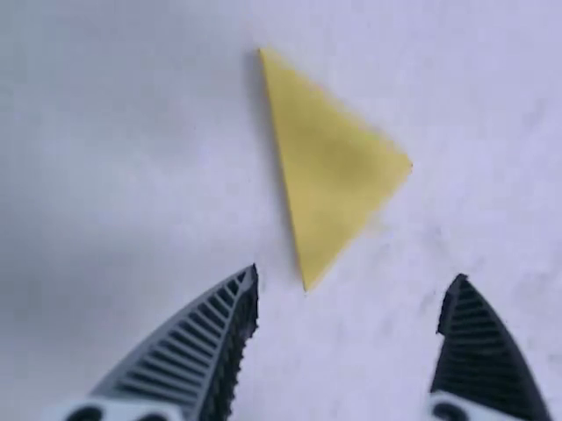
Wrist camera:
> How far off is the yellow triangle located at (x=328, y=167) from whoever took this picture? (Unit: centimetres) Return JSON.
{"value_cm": 16.0}
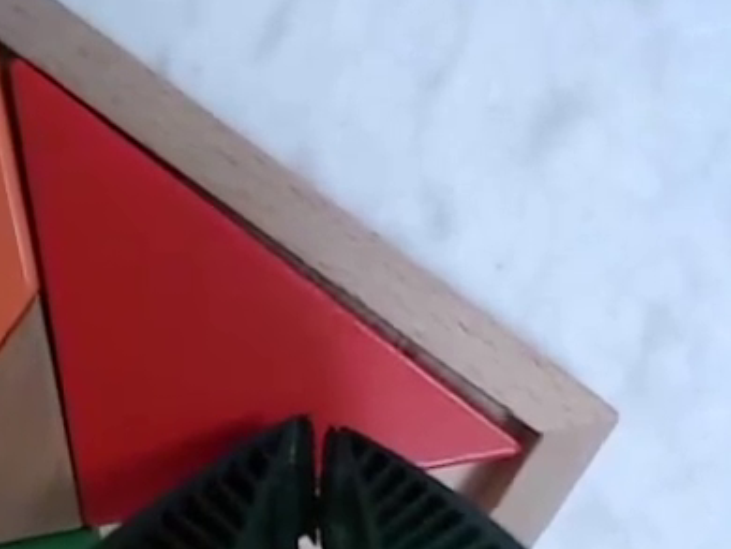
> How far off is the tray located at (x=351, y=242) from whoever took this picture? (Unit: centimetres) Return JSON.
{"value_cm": 13.4}
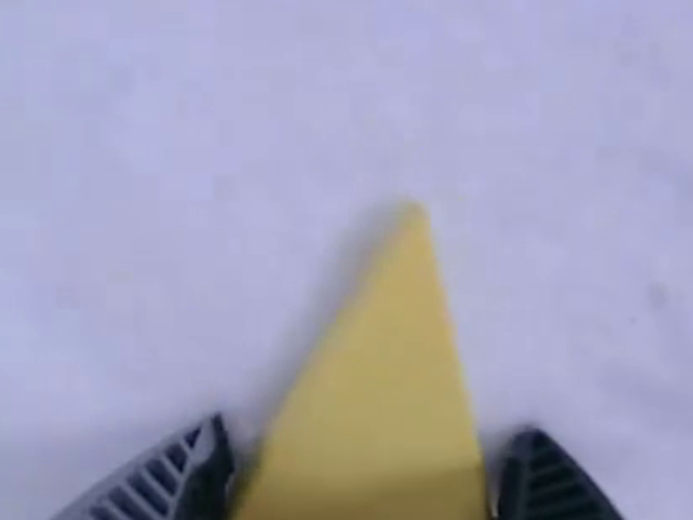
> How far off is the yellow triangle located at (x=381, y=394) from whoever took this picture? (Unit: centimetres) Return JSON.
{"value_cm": 11.4}
